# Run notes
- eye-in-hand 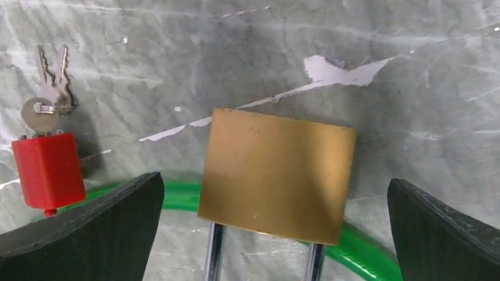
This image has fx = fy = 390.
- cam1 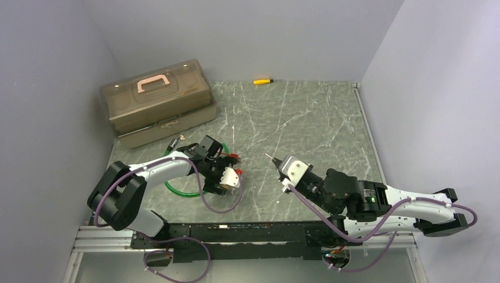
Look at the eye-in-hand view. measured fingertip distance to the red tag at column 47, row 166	97 mm
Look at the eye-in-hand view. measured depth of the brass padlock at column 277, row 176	146 mm
